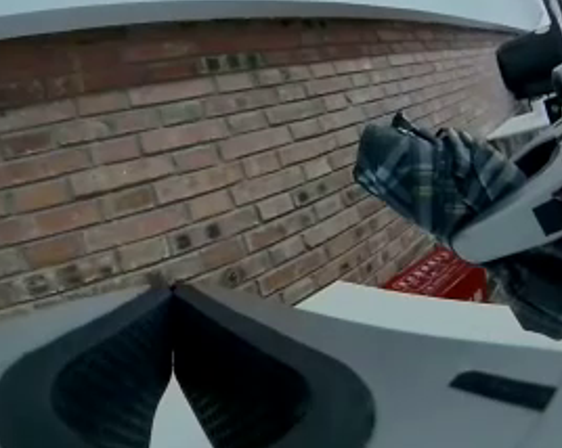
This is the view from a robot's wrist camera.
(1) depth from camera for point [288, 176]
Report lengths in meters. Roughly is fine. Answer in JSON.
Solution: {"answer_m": 0.89}
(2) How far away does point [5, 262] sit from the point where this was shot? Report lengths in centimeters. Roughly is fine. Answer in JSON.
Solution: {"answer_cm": 47}
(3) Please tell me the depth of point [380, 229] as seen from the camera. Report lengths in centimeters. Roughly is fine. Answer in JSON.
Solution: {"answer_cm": 113}
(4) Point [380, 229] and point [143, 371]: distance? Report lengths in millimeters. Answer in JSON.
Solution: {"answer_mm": 1101}
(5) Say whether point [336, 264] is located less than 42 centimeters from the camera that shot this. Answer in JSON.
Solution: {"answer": false}
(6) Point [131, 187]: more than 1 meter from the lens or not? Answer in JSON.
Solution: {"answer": false}
